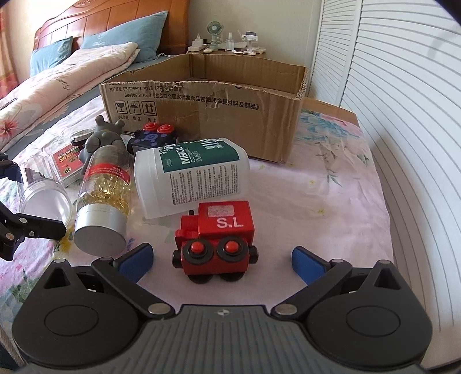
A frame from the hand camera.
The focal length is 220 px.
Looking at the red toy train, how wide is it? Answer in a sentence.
A grasp on the red toy train requires a jaw opening of about 4.9 cm.
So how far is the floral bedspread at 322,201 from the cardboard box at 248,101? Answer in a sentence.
From the floral bedspread at 322,201 to the cardboard box at 248,101 it is 11.5 cm.
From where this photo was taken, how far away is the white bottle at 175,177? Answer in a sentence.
The camera is separated from the white bottle at 175,177 by 14.3 cm.
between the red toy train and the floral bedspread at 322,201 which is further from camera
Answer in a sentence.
From the camera's viewpoint, the farther of the red toy train and the floral bedspread at 322,201 is the floral bedspread.
